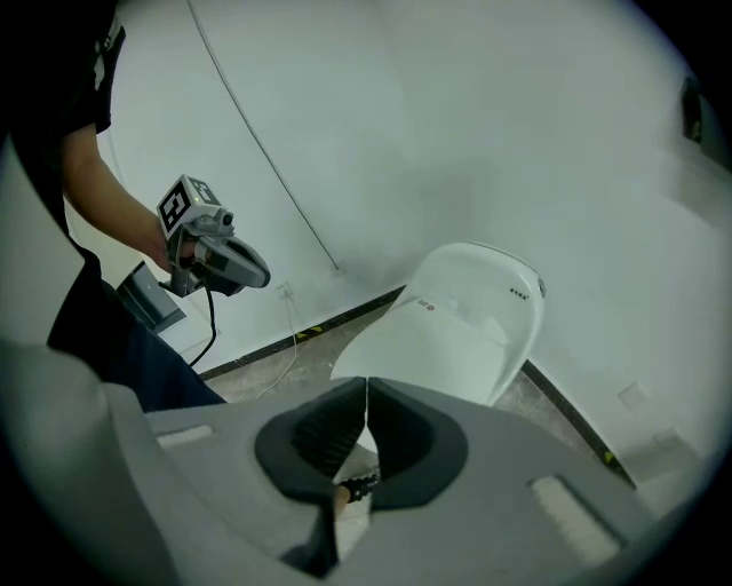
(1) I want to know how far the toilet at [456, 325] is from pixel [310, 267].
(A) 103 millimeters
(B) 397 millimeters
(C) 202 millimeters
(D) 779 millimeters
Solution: D
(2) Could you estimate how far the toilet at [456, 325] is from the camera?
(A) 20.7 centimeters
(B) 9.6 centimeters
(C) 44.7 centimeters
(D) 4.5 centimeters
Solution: C
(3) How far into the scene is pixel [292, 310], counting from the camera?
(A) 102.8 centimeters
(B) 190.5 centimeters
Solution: A
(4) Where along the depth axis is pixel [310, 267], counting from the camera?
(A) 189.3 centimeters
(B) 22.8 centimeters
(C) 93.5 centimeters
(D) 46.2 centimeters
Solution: C
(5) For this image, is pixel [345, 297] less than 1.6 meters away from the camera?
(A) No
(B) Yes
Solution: B
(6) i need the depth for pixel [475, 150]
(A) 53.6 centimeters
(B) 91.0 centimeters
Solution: A
